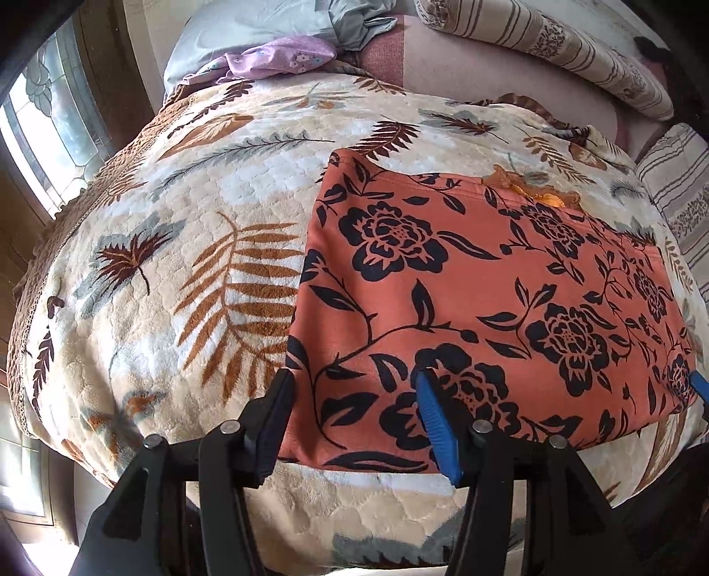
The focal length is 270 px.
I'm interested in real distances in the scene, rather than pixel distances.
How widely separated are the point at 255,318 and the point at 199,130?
0.40m

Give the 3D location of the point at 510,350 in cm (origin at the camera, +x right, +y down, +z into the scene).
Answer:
(9.5, 2.8, 14.3)

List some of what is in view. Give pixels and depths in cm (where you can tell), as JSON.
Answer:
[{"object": "striped bolster", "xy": [554, 49]}, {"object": "folded orange floral garment", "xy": [488, 284], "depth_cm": 17.2}, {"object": "striped cushion", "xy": [678, 186]}]

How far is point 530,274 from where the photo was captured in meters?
0.18

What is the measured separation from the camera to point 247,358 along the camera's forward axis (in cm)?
15.9

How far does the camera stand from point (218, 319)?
0.17 m

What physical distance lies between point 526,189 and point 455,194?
0.375 feet

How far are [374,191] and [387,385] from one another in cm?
15.8

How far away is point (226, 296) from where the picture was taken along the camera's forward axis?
17.8 centimetres

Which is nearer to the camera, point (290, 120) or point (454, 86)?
point (290, 120)

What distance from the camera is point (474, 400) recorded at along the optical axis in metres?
0.13

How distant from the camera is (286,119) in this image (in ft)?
1.08

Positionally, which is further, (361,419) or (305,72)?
(305,72)

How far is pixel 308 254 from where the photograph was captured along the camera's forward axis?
0.555ft

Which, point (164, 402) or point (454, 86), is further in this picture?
point (454, 86)

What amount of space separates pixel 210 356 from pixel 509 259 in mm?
225

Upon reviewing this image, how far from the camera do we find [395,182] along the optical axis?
22.6cm

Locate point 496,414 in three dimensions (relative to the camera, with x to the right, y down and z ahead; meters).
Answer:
(0.078, 0.060, 0.125)
